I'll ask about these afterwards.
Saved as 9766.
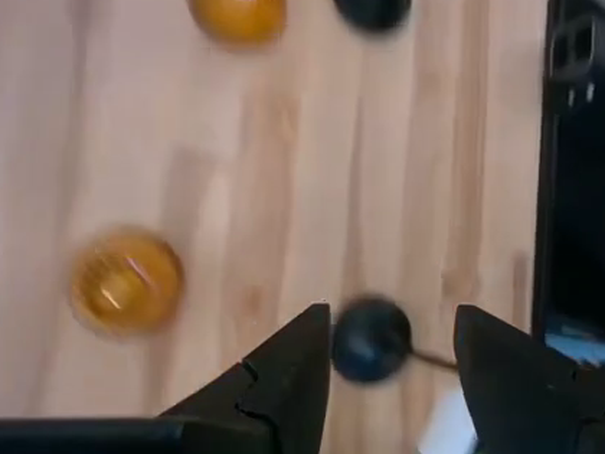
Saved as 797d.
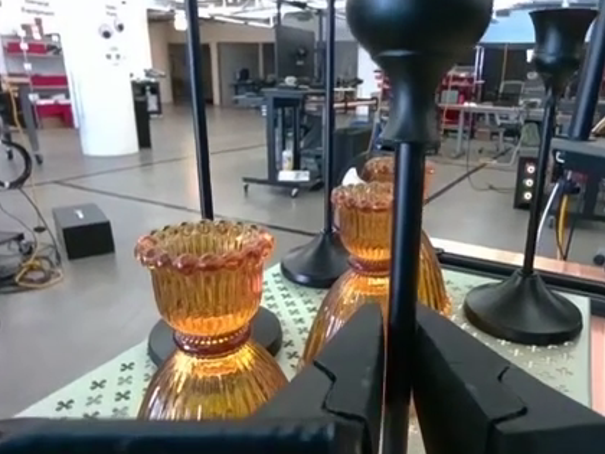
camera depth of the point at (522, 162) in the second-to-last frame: 41 cm
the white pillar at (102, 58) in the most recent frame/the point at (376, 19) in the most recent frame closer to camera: The point at (376, 19) in the most recent frame
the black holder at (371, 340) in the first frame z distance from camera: 33 cm
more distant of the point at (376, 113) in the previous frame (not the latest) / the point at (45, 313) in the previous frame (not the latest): The point at (376, 113) in the previous frame (not the latest)
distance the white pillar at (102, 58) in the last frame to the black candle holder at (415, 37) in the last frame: 609 cm
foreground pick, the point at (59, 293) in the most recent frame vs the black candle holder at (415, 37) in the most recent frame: The black candle holder at (415, 37) in the most recent frame
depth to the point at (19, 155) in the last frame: 301 cm
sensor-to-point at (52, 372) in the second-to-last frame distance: 29 cm
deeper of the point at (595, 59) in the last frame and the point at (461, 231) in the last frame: The point at (461, 231) in the last frame
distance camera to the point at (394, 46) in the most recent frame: 8 cm
